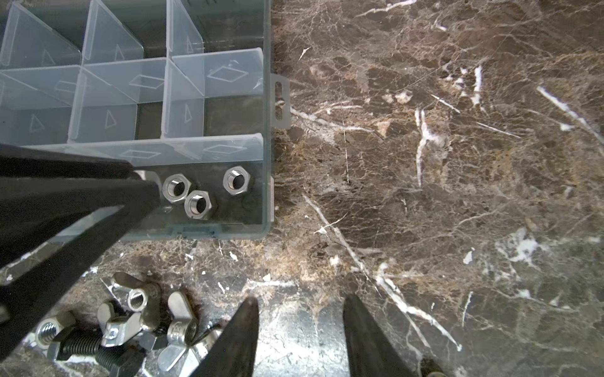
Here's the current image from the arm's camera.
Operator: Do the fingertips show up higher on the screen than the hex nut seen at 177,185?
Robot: No.
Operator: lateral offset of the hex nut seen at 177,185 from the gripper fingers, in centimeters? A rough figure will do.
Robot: Something like 12 centimeters left.
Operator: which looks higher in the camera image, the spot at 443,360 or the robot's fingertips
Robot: In the camera image, the robot's fingertips appear higher than the spot at 443,360.
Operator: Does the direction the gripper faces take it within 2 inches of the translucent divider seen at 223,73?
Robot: no
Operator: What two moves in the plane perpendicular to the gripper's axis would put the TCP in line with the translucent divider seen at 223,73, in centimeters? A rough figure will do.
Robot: Move the gripper 7 centimeters left and 9 centimeters up.
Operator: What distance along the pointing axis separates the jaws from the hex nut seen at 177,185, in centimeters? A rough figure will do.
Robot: Around 12 centimeters forward.
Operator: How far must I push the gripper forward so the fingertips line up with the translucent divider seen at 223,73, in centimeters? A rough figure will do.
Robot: Still 14 centimeters.
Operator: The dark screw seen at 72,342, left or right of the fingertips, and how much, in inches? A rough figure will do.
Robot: Best guess: 8 inches left.
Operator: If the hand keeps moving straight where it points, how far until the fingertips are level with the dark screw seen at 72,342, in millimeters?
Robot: About 44 millimeters.
